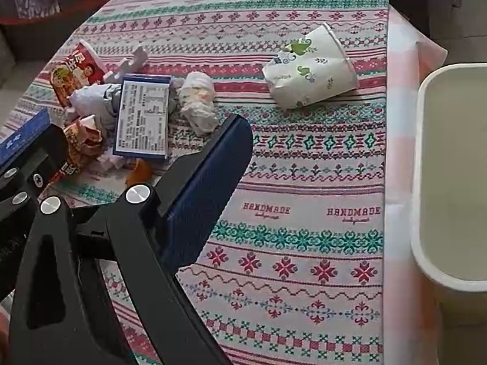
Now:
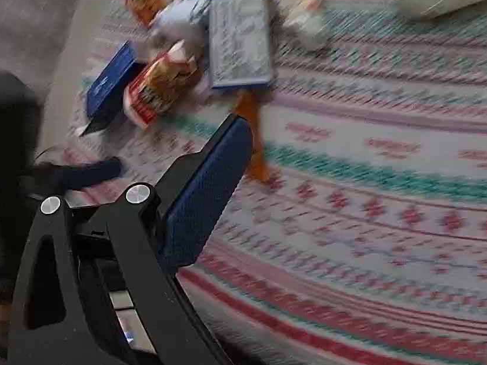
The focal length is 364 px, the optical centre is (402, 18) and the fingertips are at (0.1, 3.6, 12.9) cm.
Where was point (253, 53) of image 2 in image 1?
[153, 130]
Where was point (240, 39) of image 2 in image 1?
[144, 116]
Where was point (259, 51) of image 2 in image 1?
[158, 129]
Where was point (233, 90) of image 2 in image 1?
[132, 159]
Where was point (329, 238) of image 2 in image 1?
[209, 292]
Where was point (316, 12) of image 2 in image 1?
[209, 102]
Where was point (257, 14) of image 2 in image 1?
[160, 99]
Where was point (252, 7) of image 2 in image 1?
[156, 93]
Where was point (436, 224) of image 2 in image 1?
[308, 274]
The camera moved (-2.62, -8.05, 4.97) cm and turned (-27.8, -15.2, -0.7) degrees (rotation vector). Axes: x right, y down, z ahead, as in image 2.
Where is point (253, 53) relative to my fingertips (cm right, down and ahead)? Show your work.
Same point in image 1: (153, 130)
Lens distortion: too large to triangulate
Depth by eye ≈ 29.8 cm
Right of the camera ≈ -13.0 cm
Down from the camera ≈ 3.1 cm
From the fingertips = (right, down, depth) − fingertips = (-13.0, 3.1, 29.8) − (0.1, 3.6, 12.9) = (-13.1, -0.5, 16.9) cm
If I closed now, would that point be between the fingertips? no
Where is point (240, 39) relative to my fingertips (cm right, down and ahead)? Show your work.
Same point in image 1: (144, 116)
Lens distortion: too large to triangulate
Depth by eye ≈ 30.0 cm
Right of the camera ≈ -14.3 cm
Down from the camera ≈ 1.9 cm
From the fingertips = (right, down, depth) − fingertips = (-14.3, 1.9, 30.0) − (0.1, 3.6, 12.9) = (-14.4, -1.7, 17.1) cm
If I closed now, would that point be between the fingertips? no
